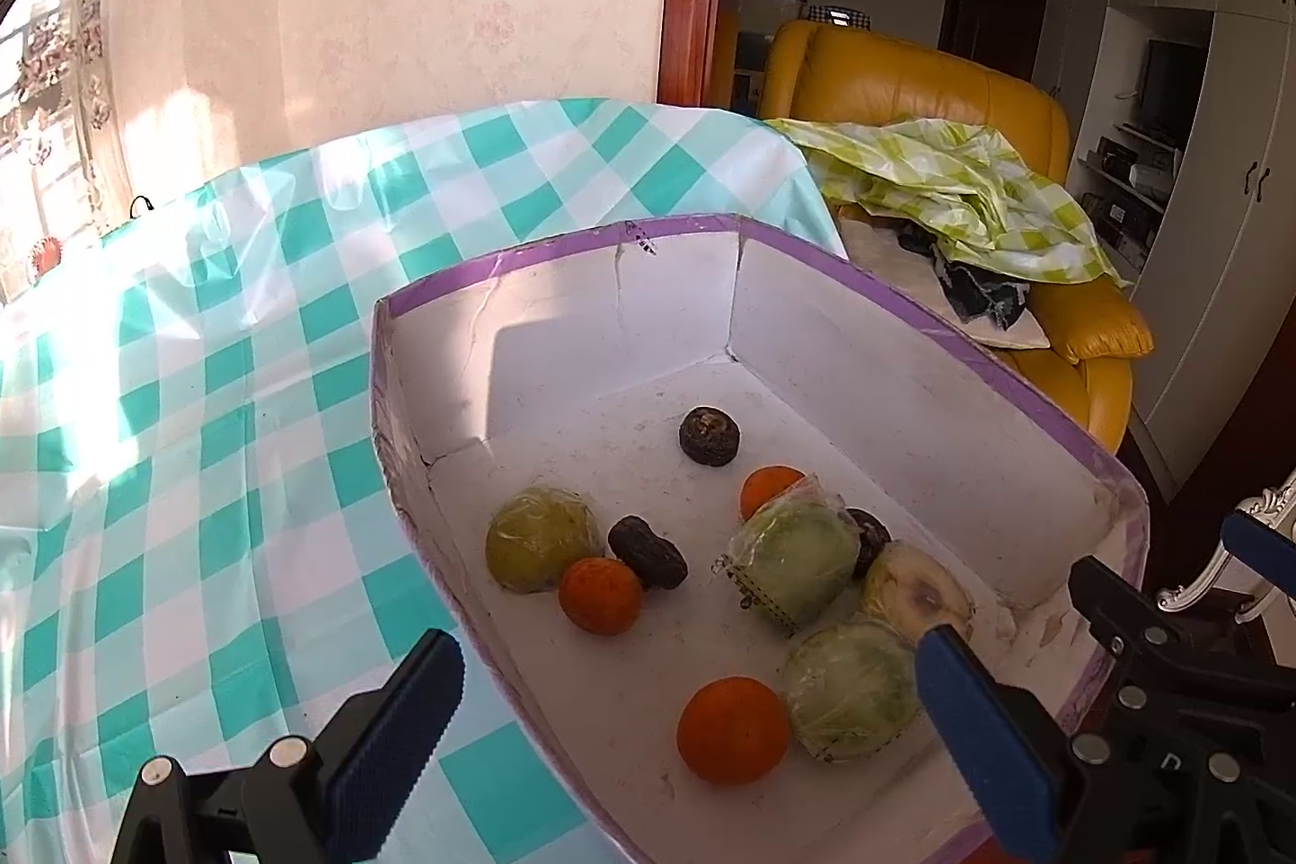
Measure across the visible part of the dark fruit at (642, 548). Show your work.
Physical size ≈ 4.1 cm
Opposite edges: (617, 522), (678, 585)
Apparent size = √((678 − 617)² + (585 − 522)²) = 88 px
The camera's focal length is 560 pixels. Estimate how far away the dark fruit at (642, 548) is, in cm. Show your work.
Depth = focal length × physical size ÷ apparent size = 560 × 4.1 ÷ 88 = 26.1 cm
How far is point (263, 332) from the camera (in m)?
0.40
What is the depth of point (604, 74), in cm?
63.6
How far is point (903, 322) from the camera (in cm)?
28.2
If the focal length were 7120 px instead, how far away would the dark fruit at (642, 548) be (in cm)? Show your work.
Depth = focal length × physical size ÷ apparent size = 7120 × 4.1 ÷ 88 = 331.7 cm
